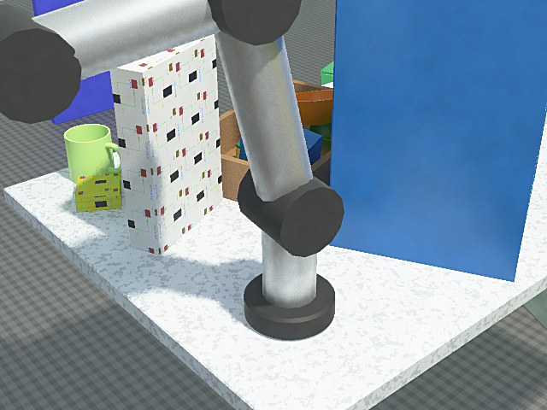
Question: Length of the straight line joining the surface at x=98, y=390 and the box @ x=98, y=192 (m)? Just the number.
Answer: 0.94

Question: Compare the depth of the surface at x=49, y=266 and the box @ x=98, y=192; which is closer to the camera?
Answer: box @ x=98, y=192

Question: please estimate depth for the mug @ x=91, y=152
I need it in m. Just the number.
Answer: 1.31

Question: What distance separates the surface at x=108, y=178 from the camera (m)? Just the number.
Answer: 1.31

